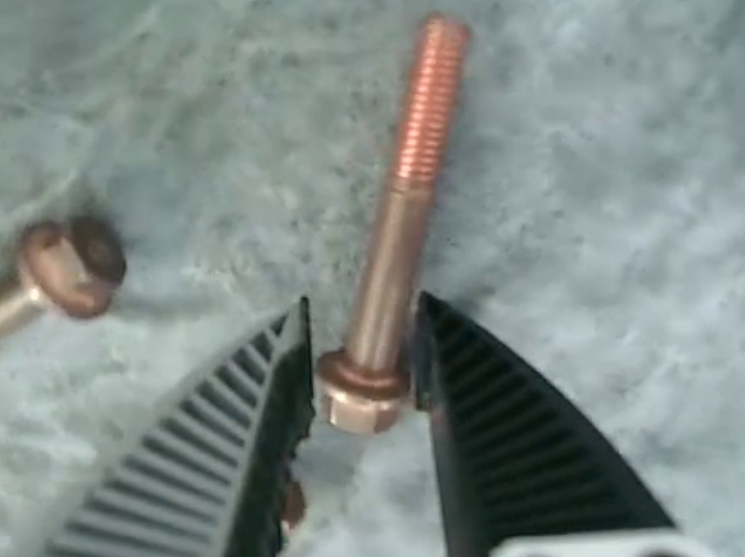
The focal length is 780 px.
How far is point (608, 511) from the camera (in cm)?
8.5
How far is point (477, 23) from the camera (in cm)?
12.8
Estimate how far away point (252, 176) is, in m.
0.14
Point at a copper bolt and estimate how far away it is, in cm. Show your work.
Location: (406, 181)
Endpoints: (354, 432), (424, 22)
Apparent size = √((424 - 354)² + (432 - 22)²) = 416 px
Physical size ≈ 7.1 cm
Depth = focal length × physical size / apparent size = 780 × 7.1 / 416 = 13.3 cm
